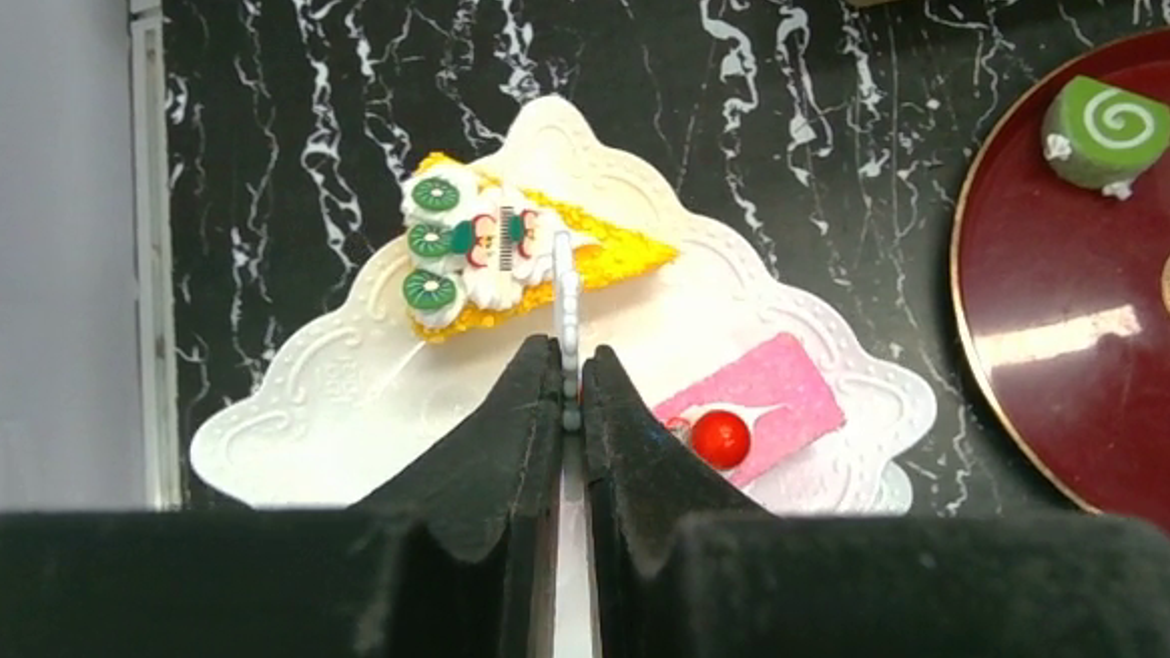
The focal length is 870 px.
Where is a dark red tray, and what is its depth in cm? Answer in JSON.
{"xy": [1146, 404], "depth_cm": 45.6}
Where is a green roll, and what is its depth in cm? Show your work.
Pixel: (1104, 123)
Endpoints: (1088, 187), (1121, 90)
Size in the image = √((1121 − 1088)² + (187 − 90)²) = 102 px
Physical size ≈ 5.5 cm
Distance = focal length × physical size ÷ size in the image = 870 × 5.5 ÷ 102 = 46.9 cm
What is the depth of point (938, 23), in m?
0.538
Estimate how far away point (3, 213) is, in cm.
51.4
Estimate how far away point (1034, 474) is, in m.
0.460
